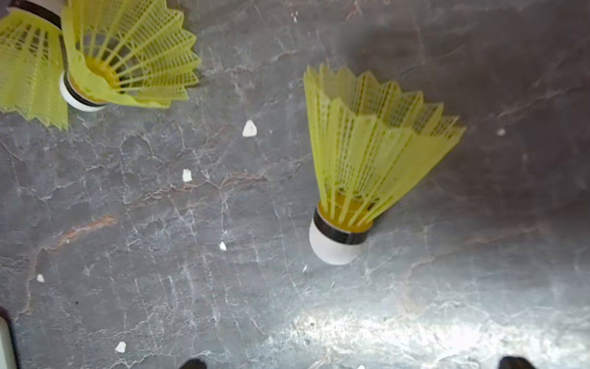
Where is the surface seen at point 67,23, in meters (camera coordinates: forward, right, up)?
(0.186, -0.102, 0.069)

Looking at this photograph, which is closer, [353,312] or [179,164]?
[353,312]

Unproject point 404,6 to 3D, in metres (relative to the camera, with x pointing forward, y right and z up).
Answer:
(0.164, 0.051, 0.077)

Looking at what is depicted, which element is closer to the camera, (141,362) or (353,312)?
(353,312)

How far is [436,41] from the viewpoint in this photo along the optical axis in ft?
0.52

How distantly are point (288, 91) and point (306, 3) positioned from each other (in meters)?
0.04

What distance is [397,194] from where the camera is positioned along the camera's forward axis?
0.14 m

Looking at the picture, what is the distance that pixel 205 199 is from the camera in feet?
0.73

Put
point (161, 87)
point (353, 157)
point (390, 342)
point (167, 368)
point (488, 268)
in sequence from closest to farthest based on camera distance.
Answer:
1. point (353, 157)
2. point (488, 268)
3. point (390, 342)
4. point (161, 87)
5. point (167, 368)

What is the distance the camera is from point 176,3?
0.22 metres

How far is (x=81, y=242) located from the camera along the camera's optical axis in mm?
270

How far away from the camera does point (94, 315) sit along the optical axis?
26.9 centimetres

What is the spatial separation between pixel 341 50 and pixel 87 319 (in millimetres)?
232

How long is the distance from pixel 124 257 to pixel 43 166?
3.47 inches

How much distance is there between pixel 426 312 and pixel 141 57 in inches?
8.02

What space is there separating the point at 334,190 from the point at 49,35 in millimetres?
208

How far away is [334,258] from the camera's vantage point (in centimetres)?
16.6

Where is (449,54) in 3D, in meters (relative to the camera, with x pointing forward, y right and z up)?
(0.157, 0.070, 0.054)

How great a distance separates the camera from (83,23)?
19.8cm

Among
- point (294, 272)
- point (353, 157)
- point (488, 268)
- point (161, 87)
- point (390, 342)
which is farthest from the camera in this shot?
point (161, 87)

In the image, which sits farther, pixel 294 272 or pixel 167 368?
pixel 167 368

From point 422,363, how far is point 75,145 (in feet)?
0.80

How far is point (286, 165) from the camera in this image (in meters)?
0.20
